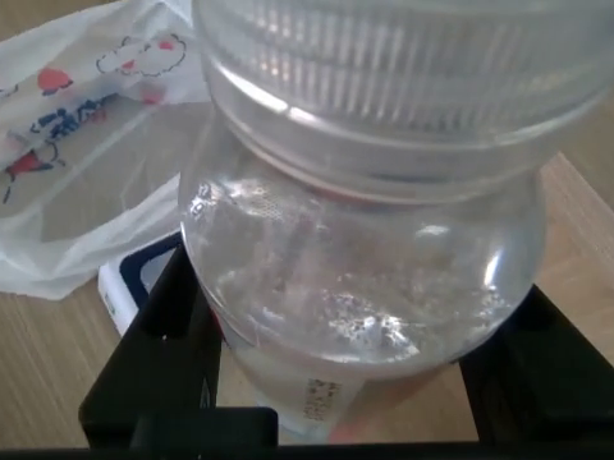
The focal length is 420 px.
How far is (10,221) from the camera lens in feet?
1.174

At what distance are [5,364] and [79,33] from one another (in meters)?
0.291

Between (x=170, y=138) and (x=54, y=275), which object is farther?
(x=170, y=138)

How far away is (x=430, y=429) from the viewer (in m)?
0.412

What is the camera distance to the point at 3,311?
1.065ft

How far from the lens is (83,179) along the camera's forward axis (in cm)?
39.7

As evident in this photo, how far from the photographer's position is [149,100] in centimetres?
45.7

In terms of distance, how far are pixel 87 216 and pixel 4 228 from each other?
67 millimetres

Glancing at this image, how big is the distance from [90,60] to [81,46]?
16mm

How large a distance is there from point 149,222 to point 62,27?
0.196 meters

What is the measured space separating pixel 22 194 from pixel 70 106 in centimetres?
10.2

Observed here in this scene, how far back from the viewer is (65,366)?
1.062 feet

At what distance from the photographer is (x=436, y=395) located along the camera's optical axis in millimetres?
428

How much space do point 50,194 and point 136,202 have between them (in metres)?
0.078

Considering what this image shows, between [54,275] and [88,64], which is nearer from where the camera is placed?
[54,275]

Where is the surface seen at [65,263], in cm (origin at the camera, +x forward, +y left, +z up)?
(31.4, 18.5, -2.6)

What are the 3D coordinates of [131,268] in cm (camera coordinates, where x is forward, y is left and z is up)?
(32.0, 13.6, -3.0)

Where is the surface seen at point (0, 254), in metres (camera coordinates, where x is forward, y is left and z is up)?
(0.291, 0.221, -0.018)

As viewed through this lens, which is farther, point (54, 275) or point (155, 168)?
point (155, 168)

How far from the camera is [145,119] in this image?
1.468ft

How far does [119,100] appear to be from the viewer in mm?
444
